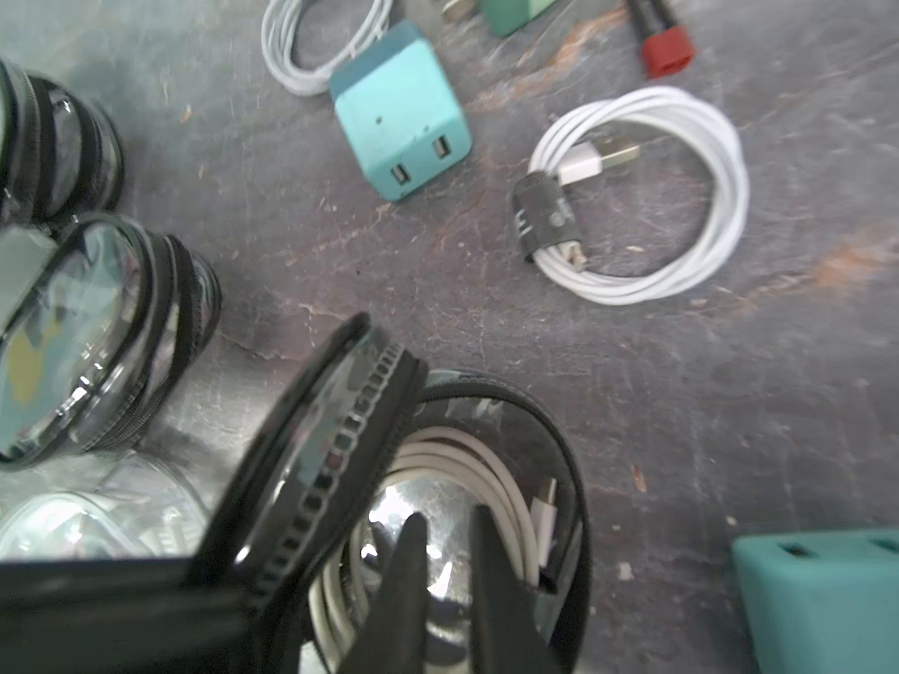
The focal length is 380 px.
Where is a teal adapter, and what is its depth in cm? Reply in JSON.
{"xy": [394, 101], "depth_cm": 13.4}
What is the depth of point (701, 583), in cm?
10.6
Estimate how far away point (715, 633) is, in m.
0.103
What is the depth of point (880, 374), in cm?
10.2
